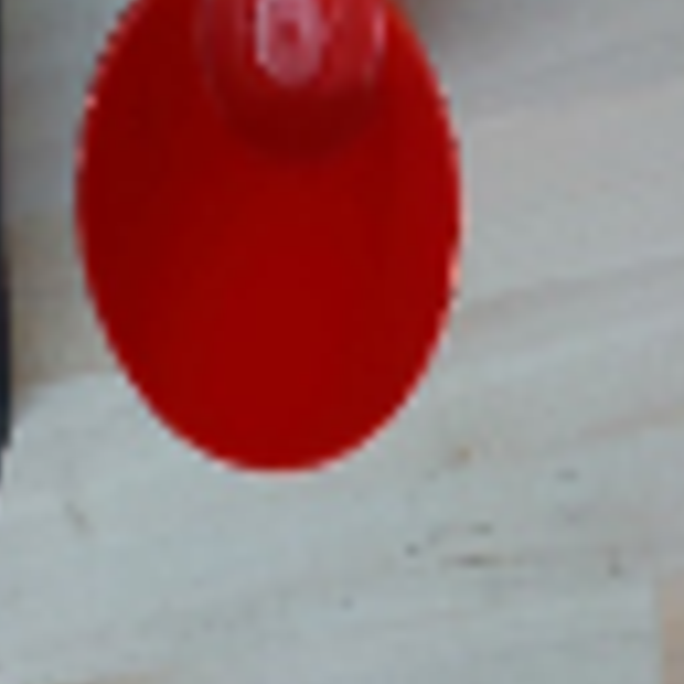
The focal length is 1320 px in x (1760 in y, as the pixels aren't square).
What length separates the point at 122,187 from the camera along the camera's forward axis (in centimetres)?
26.9

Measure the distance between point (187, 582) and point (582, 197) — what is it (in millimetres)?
132

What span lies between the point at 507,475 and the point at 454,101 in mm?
79

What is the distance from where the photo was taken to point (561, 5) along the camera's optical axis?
322 millimetres

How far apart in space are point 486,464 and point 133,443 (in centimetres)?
9.5

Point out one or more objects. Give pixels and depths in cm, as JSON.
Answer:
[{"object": "red cup", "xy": [272, 208], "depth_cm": 30.9}]

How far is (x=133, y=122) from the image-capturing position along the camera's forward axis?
10.92 inches

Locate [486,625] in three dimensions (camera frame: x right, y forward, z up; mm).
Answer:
(41, 369, -60)

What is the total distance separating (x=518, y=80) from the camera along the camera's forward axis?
32.6cm

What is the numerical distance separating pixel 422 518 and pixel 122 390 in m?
0.085

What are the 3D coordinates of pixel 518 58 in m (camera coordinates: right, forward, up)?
(0.043, 0.324, 0.051)

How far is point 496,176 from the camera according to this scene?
0.332 meters

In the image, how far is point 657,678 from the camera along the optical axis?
37.5 cm

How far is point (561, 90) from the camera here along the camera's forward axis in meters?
0.327

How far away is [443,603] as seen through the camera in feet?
1.204
